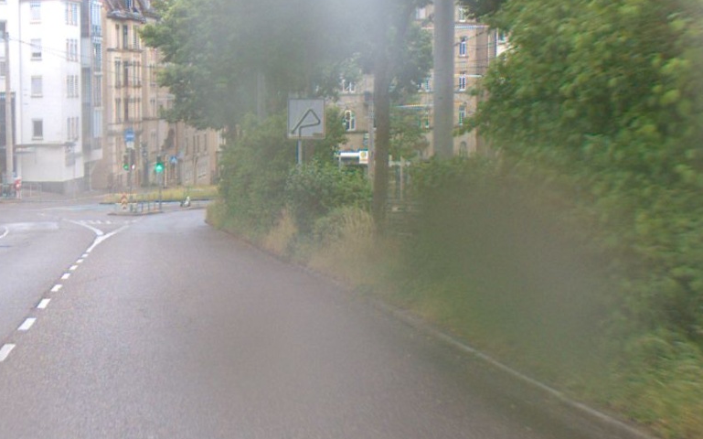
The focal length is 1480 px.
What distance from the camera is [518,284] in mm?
13668

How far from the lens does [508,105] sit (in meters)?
13.5

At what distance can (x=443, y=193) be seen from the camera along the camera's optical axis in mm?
18771

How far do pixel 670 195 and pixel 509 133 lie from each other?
3.73 metres

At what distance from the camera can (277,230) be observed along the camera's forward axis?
3478 centimetres

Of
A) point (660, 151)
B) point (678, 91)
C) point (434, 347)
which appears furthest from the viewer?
point (434, 347)

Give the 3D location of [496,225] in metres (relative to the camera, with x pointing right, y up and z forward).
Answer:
(1.35, -0.05, 14.17)

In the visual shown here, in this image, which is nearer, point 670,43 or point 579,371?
point 670,43

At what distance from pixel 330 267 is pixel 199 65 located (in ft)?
95.6

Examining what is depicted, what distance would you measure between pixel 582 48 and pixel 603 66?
214 mm

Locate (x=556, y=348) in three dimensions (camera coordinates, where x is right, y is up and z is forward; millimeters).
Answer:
(1526, -925, 11402)

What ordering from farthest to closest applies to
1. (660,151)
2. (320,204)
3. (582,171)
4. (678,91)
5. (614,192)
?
(320,204) → (582,171) → (614,192) → (660,151) → (678,91)

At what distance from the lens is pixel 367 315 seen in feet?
57.7

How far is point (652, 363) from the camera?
380 inches

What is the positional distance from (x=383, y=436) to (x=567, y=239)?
290 centimetres

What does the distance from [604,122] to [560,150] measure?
1.28 ft

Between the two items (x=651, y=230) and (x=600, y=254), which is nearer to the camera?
(x=651, y=230)

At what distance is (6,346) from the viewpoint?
553 inches

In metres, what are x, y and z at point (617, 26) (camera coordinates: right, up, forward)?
(1.68, 1.18, 9.68)

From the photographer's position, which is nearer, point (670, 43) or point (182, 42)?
point (670, 43)

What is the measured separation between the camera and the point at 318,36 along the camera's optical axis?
105ft

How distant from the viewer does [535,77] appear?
448 inches

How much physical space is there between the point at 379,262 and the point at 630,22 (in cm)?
1399
